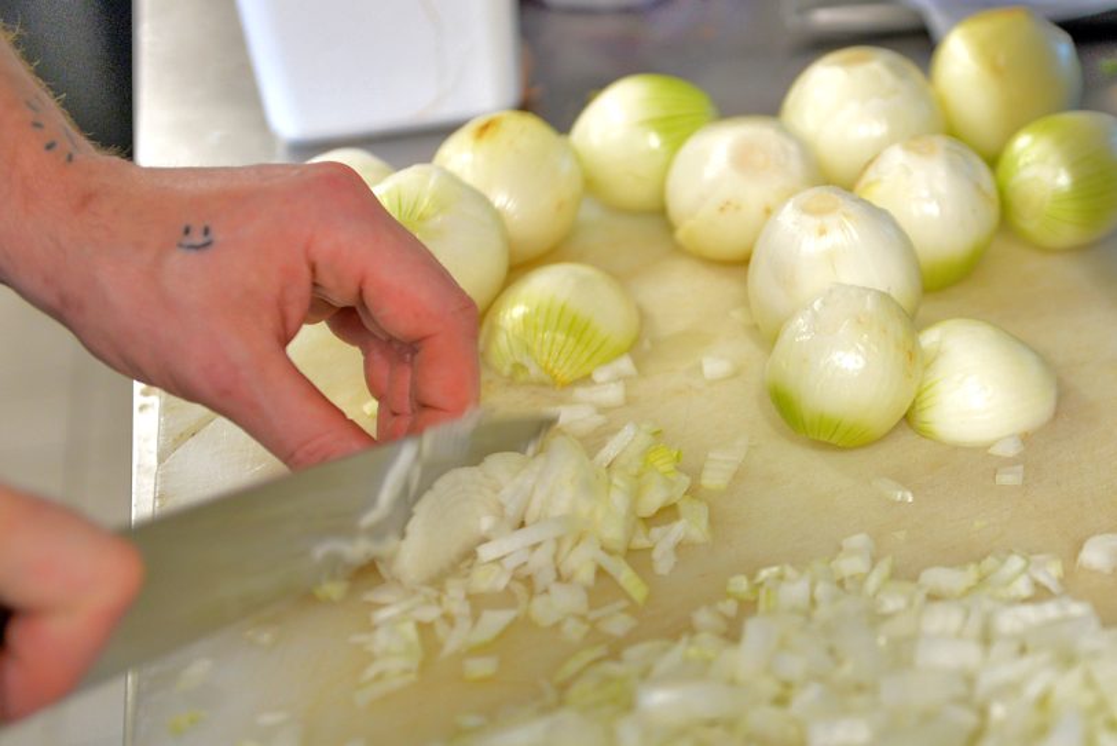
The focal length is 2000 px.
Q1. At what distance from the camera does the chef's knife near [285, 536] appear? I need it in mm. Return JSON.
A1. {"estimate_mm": 750}

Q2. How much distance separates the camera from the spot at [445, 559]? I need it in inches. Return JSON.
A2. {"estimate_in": 32.1}

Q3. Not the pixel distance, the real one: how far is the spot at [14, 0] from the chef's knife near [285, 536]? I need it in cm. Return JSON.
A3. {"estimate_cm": 49.8}

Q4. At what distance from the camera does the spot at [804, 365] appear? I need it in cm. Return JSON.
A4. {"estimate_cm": 84.8}

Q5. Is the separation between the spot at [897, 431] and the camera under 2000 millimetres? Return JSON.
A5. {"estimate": true}

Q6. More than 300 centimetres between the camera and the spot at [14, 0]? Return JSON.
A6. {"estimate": false}

